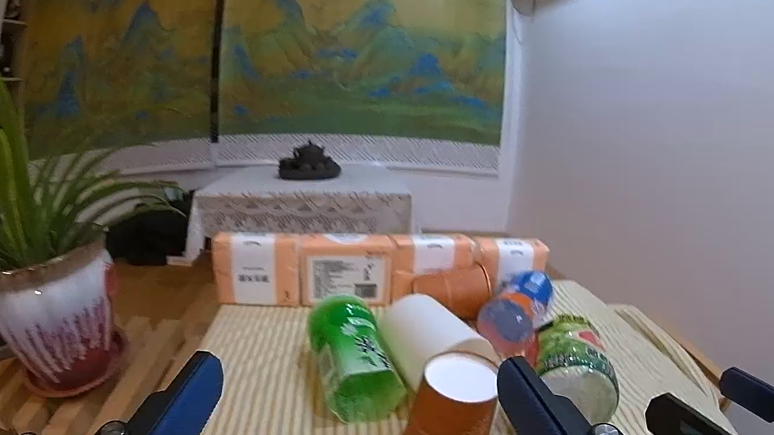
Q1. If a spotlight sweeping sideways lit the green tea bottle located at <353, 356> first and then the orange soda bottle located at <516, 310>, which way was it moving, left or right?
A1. right

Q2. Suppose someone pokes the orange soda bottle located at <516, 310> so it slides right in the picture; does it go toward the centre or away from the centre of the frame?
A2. away from the centre

